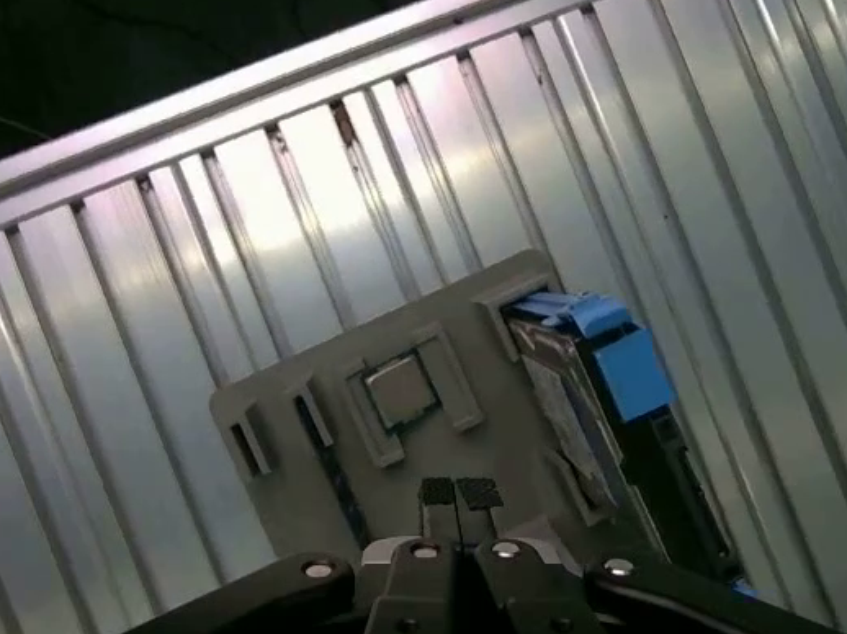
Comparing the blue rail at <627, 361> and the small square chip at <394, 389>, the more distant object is the small square chip.
